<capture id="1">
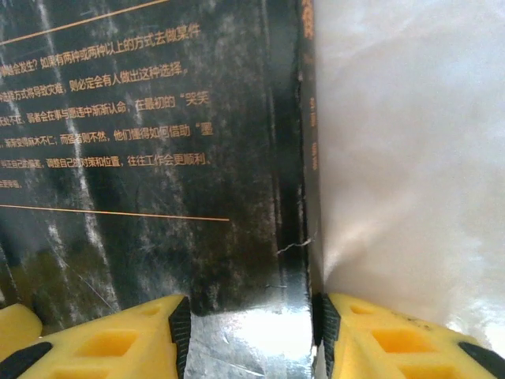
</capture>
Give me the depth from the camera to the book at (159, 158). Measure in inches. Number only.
3.7
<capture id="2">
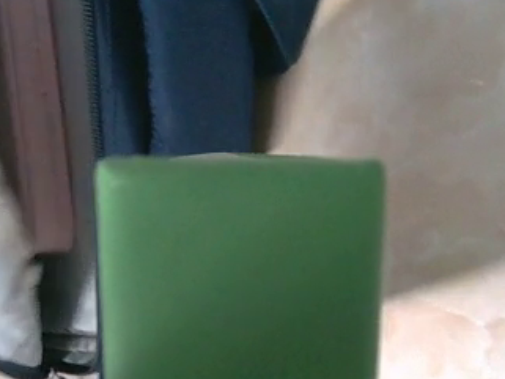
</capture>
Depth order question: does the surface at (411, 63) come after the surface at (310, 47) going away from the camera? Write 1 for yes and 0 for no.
0
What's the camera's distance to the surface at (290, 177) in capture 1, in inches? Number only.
3.2
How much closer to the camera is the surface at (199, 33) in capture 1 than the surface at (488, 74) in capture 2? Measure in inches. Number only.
3.8
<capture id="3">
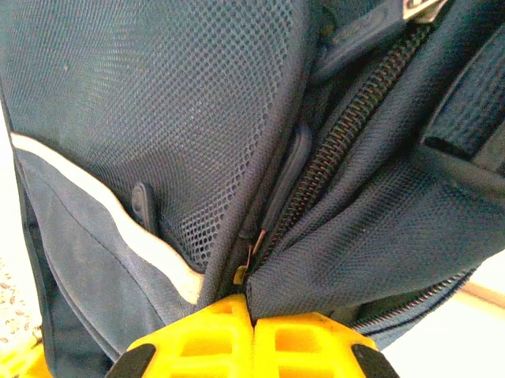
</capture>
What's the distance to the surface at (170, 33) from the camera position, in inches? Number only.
3.6
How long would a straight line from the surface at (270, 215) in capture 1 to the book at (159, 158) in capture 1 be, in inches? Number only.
1.5
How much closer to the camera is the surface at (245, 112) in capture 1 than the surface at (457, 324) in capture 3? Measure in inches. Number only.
2.2
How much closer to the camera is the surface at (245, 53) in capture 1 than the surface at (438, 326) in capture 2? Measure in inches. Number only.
4.4
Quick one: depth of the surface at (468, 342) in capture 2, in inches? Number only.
7.1
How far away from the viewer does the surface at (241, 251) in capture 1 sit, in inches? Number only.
3.6
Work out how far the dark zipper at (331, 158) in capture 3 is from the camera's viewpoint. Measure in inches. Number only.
3.0
